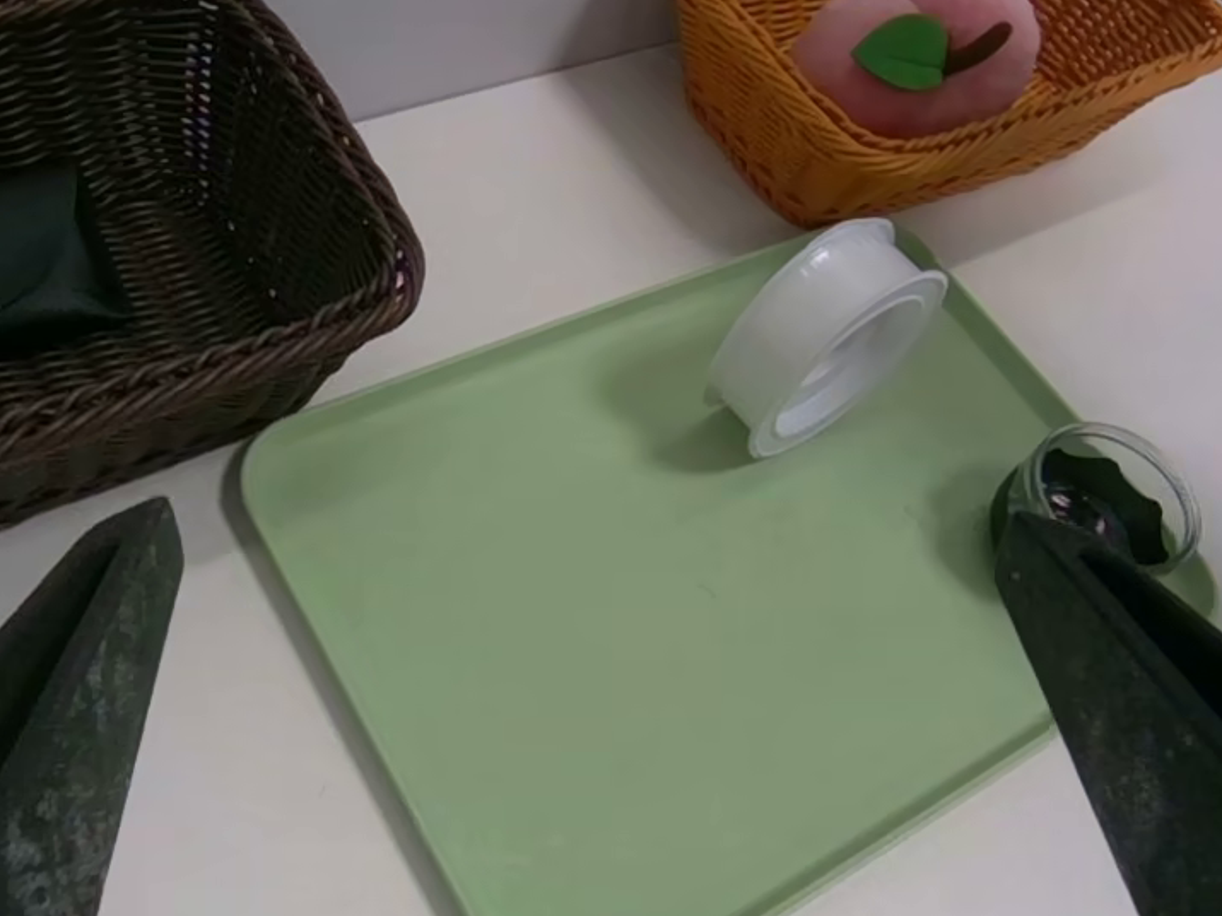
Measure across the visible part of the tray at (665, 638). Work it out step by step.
Physical size ≈ 27.2 cm
Edge pixels: (583, 315), (866, 855)
Size in the image = √((866 − 583)² + (855 − 315)²) = 610 px
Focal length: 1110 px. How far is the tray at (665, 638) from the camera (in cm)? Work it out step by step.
Distance = focal length × physical size ÷ size in the image = 1110 × 27.2 ÷ 610 = 49.5 cm
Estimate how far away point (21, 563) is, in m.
0.431
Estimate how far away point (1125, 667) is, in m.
0.098
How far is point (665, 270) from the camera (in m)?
0.557
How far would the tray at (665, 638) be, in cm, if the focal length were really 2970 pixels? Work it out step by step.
Distance = focal length × physical size ÷ size in the image = 2970 × 27.2 ÷ 610 = 132.4 cm
